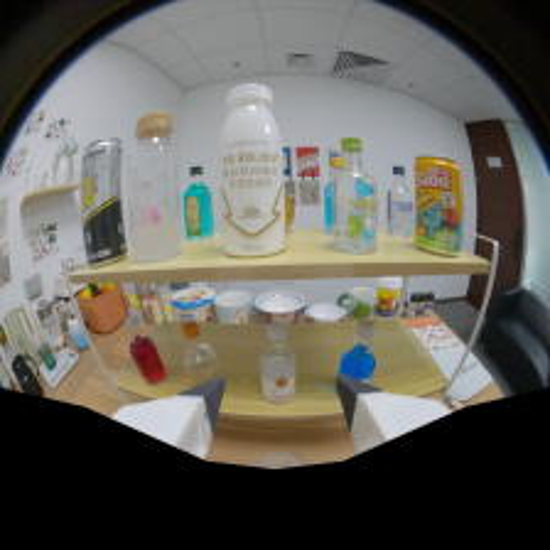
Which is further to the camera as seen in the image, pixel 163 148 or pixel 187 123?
pixel 187 123

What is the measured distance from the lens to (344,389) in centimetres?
11.3

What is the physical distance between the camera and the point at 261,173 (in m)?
0.14

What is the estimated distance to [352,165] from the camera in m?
0.15

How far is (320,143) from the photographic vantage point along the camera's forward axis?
1.65m

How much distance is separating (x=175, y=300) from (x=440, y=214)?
66.5cm

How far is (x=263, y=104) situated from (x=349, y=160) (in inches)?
3.32

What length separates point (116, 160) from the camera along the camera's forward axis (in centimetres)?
15.7

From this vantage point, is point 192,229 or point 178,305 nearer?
point 192,229

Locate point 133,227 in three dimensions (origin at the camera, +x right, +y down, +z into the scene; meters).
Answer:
(-0.124, -0.043, 0.155)

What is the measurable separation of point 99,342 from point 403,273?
0.84 metres

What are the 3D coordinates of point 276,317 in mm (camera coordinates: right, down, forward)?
(3, 114, 583)

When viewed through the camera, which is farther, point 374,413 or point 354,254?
point 354,254

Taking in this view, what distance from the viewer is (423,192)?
0.487 ft

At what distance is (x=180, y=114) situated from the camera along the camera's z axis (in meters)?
1.52

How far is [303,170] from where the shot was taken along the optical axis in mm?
1750

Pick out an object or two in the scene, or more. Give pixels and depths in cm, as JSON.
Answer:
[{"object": "two-level wooden shelf", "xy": [295, 261], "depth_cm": 14.5}, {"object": "dark can", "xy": [101, 202], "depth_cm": 15.2}, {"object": "yellow can", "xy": [438, 205], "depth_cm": 13.8}, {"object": "tall white bottle", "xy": [251, 173], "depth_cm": 13.6}, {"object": "blue bottle", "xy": [357, 359], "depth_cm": 19.5}, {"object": "wooden lid", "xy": [155, 123], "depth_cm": 12.8}]

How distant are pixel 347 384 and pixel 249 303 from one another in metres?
0.53
